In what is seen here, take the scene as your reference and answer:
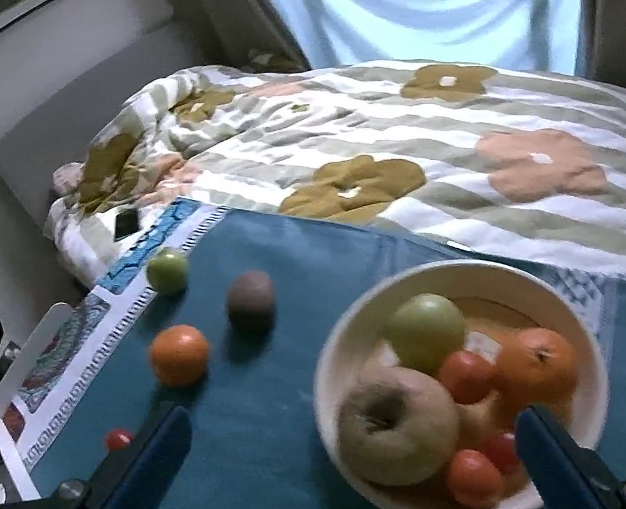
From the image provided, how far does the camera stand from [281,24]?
1.519 m

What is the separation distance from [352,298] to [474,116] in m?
0.728

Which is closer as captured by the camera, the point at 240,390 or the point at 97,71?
the point at 240,390

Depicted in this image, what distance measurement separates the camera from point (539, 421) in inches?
3.25

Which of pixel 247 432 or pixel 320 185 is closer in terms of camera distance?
pixel 247 432

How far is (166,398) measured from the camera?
12.60 inches

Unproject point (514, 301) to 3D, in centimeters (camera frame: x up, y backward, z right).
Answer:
(-3.4, -26.9, 15.6)

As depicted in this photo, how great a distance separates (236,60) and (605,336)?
1.913 metres

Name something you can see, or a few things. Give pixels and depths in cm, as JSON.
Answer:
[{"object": "cream bowl", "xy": [588, 346], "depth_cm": 20.6}, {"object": "green apple", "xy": [425, 330], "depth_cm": 23.7}, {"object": "large russet apple", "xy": [397, 427], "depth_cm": 18.6}]

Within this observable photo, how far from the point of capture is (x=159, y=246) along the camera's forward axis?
19.73 inches

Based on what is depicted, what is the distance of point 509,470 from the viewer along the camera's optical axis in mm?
179

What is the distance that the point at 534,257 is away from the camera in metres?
0.534

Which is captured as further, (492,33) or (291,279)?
(492,33)

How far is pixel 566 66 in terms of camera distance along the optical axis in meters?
1.086

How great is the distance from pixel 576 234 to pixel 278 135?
31.46 inches

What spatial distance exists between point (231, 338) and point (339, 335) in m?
0.124

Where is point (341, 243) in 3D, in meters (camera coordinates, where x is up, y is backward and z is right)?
(0.011, -0.394, 0.029)

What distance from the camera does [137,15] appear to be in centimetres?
136.8
